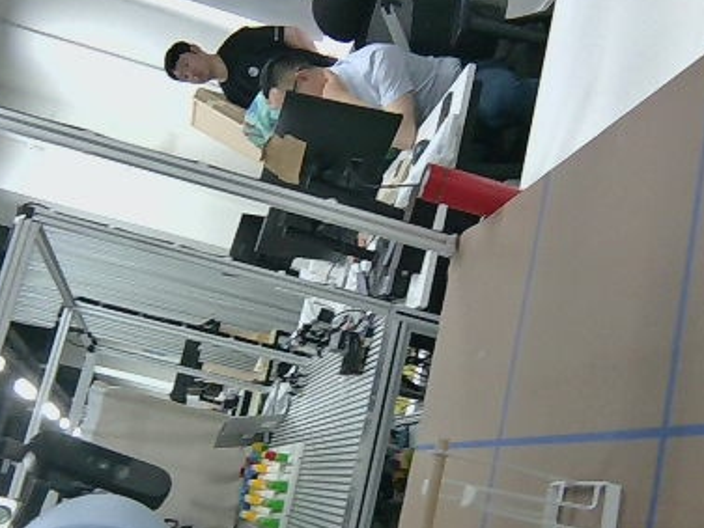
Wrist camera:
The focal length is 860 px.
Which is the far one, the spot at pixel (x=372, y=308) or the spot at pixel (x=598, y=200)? spot at pixel (x=372, y=308)
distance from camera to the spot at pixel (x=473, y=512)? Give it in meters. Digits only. 1.20
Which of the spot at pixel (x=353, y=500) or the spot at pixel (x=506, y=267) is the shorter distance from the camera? spot at pixel (x=506, y=267)
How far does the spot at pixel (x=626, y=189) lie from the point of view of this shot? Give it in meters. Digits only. 1.01
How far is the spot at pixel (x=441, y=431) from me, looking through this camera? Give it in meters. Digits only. 1.44
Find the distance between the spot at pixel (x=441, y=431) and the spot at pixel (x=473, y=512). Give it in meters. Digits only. 0.25
